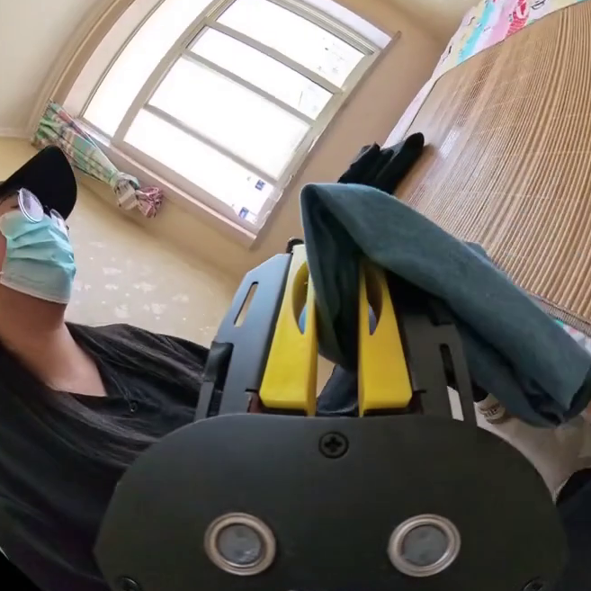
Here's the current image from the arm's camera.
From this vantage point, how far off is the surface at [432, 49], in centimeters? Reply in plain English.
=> 95 centimeters, roughly.
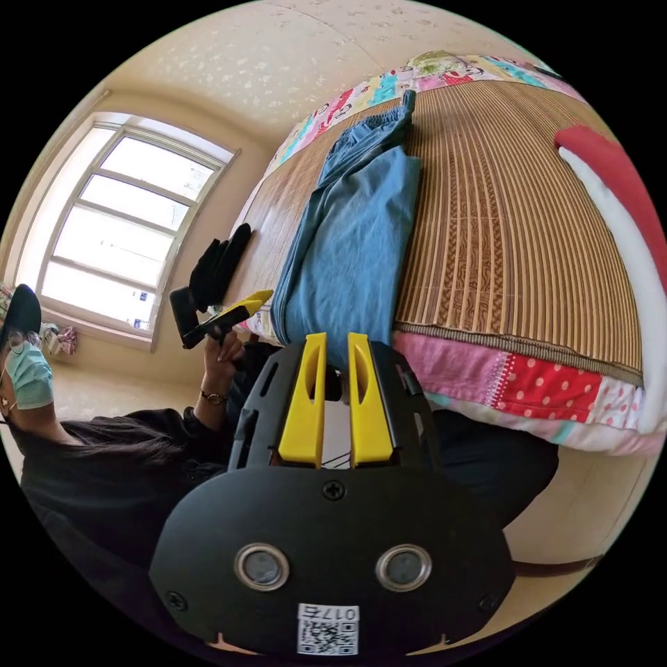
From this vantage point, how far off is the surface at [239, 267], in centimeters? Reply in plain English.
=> 65 centimeters, roughly.
